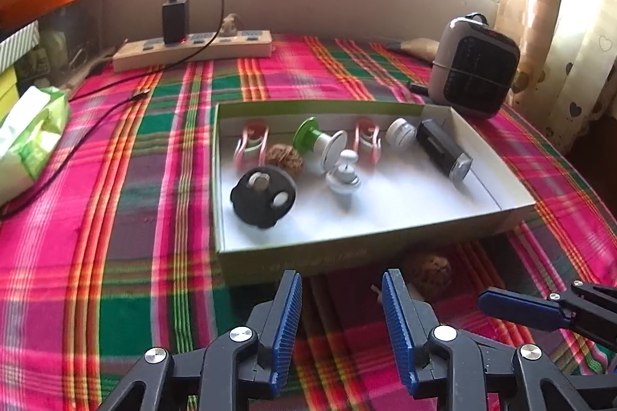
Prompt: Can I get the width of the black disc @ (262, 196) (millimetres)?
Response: Roughly 42 millimetres.

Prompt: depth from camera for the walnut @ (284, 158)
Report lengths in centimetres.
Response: Roughly 19.9 centimetres.

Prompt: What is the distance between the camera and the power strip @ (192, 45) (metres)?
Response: Roughly 0.337 metres.

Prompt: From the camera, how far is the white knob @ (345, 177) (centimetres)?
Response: Roughly 20.7 centimetres.

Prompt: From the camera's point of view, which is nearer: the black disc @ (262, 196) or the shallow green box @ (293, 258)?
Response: The shallow green box.

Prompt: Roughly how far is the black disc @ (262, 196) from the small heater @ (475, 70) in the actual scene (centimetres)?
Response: Roughly 31.5 centimetres.

